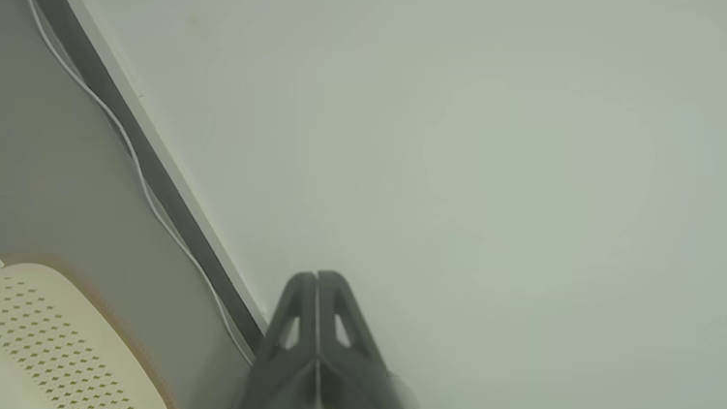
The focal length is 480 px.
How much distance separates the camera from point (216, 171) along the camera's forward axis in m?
0.78

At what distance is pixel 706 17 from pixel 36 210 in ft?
2.78

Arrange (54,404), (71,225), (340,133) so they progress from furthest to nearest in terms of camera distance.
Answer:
1. (340,133)
2. (71,225)
3. (54,404)

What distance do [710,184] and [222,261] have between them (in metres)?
0.78

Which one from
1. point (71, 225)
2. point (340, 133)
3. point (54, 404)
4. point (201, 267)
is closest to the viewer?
point (54, 404)

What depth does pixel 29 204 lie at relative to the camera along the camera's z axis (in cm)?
54.8

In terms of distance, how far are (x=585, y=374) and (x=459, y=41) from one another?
666mm

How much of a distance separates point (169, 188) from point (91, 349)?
1.254 ft

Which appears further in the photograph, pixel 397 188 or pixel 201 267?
pixel 201 267

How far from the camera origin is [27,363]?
46.4 cm

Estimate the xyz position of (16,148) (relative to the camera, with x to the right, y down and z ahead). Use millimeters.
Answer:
(-429, -70, 550)

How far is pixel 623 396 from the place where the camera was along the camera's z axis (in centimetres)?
92.1

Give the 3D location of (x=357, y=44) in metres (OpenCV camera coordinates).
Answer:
(-0.008, -0.217, 0.651)

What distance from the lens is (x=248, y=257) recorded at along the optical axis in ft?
2.87

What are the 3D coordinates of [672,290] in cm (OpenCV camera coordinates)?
(49.3, 13.8, 78.4)

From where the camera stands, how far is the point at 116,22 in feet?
2.20

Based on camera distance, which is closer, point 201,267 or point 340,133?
point 340,133

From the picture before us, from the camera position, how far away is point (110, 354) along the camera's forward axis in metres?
0.46

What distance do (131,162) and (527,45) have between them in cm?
61.9

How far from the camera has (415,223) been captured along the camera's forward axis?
79.0cm

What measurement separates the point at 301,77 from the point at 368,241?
30.0cm

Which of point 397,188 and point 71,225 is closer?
point 71,225

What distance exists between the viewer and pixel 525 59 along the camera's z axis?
638mm
